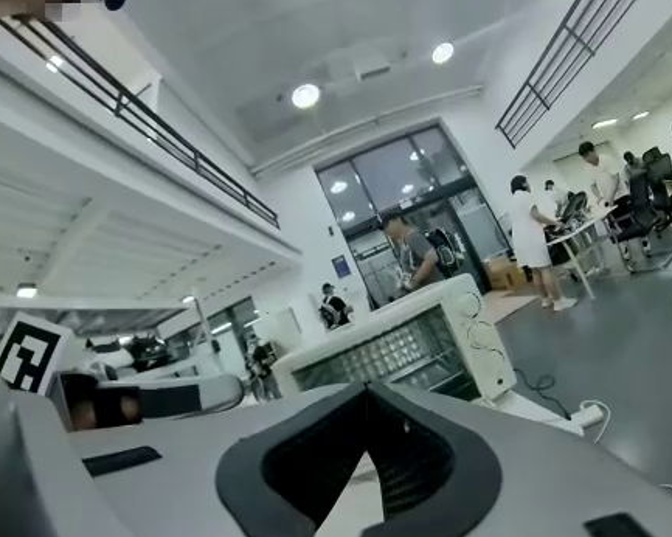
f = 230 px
Q1. What distance separates the point at (199, 137) from the camera?
Options: 3.1m | 6.5m | 4.5m | 2.2m
A1. 3.1m

Q2. Looking at this photo, what's the depth of the point at (516, 354)?
Options: 0.4m | 1.7m | 0.8m
A2. 1.7m

Q3. closest to cam between the point at (328, 232) and the point at (266, 367)?
Options: the point at (266, 367) | the point at (328, 232)
A3. the point at (266, 367)

Q4. Would you say the point at (379, 169) is behind the point at (539, 83), depth-wise, from the camera's view?
Options: Yes | No
A4. Yes

Q5. what is distance of the point at (225, 353) to the camera
Options: 9.8m | 4.5m | 2.1m | 21.3m
A5. 4.5m

Q6. Give an estimate of the distance between the point at (516, 354) and the point at (225, 353).
Options: 4.9m | 13.9m | 23.6m | 8.3m
A6. 4.9m

